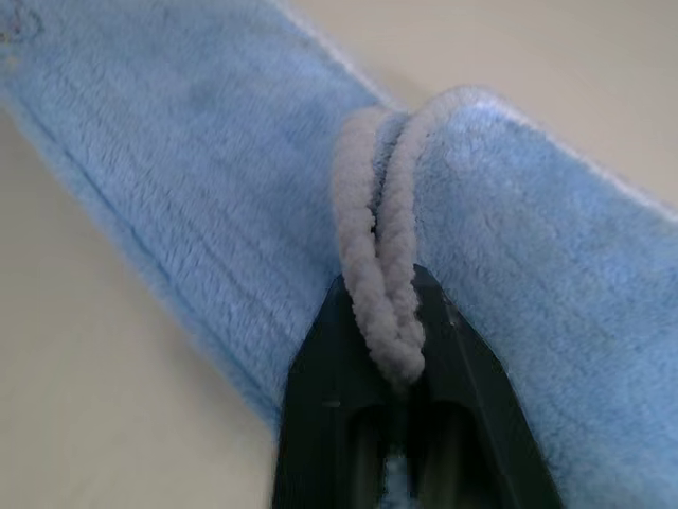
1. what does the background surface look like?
It's a plain, smooth off-white or beige surface.
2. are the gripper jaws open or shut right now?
shut, pinching the hem
3. What depth would a depth sensor at the camera report for pixel [209, 402]?
About 9.3 cm from the camera.
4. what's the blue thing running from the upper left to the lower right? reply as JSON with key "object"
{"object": "fuzzy towel or cloth"}
5. i need the depth for pixel [646, 310]
9.0 cm.
6. Identify the one closer to the camera: pixel [631, 252] or the doubled whitish hem at [376, 244].
the doubled whitish hem at [376, 244]
